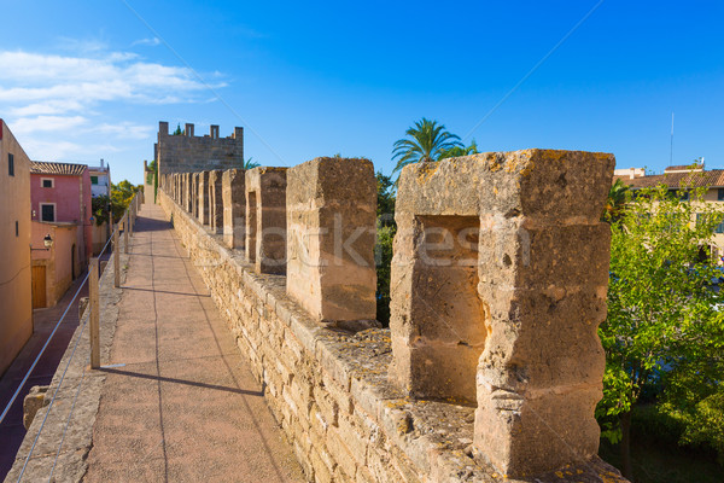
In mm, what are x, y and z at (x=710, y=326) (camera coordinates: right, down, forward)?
(6033, 1474, 8898)

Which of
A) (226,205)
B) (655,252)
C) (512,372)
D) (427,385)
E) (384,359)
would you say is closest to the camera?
(512,372)

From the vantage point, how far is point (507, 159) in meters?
1.86

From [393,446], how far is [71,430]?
2817mm

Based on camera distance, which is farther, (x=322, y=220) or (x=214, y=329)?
(x=214, y=329)

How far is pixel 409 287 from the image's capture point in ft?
7.98

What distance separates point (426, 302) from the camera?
95.9 inches

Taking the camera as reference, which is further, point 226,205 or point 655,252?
point 655,252

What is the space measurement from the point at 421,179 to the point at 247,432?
8.84 feet

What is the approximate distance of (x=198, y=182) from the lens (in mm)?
12219

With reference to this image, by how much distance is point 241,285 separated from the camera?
5.91 meters

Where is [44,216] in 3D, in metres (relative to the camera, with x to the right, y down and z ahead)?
(-16.49, -1.28, 26.62)

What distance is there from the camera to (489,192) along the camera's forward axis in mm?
1923

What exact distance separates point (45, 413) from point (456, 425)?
3.49 meters

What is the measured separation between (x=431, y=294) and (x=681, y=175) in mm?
28263

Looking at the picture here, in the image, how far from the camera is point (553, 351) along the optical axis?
1.90 meters

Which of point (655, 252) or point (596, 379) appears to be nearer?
point (596, 379)

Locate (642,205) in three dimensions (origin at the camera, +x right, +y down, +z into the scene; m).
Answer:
(5.78, -0.73, 10.57)

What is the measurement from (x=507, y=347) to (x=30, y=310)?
67.4ft

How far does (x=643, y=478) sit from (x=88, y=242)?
28.7 metres

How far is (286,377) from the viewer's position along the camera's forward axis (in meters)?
4.04

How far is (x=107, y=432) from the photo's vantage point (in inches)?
152

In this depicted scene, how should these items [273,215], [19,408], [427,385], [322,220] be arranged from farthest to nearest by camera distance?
[19,408]
[273,215]
[322,220]
[427,385]
